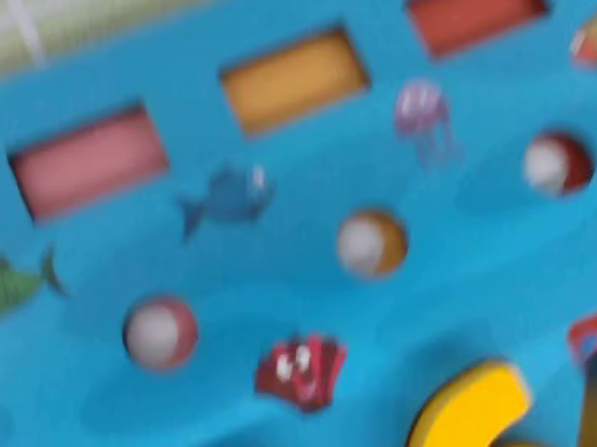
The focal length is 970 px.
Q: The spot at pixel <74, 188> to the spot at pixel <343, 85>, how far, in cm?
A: ~5.1 cm.
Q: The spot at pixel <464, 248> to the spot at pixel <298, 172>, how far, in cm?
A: ~3.1 cm.
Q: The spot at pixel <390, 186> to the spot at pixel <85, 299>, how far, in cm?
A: ~5.5 cm.
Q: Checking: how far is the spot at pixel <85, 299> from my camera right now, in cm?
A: ~16.1 cm.
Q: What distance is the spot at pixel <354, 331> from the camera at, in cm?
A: ~16.2 cm.
